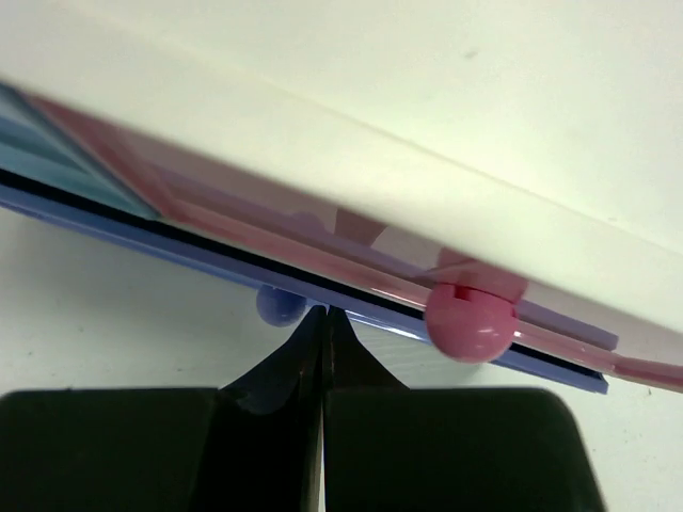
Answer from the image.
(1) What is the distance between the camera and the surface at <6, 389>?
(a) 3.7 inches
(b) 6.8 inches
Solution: b
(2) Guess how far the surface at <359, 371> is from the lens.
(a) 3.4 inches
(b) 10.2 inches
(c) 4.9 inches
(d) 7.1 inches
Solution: a
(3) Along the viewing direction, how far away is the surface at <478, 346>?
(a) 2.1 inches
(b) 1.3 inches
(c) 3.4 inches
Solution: c
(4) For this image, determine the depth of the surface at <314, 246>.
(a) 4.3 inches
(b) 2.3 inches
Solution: a
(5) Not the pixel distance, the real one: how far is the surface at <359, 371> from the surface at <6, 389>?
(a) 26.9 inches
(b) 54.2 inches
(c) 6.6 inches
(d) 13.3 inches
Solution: c
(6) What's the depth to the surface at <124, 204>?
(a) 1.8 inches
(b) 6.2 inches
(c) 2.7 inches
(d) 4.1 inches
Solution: d
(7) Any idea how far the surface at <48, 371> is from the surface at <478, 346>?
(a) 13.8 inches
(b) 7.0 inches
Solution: b
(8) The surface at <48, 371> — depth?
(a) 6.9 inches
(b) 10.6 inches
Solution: a
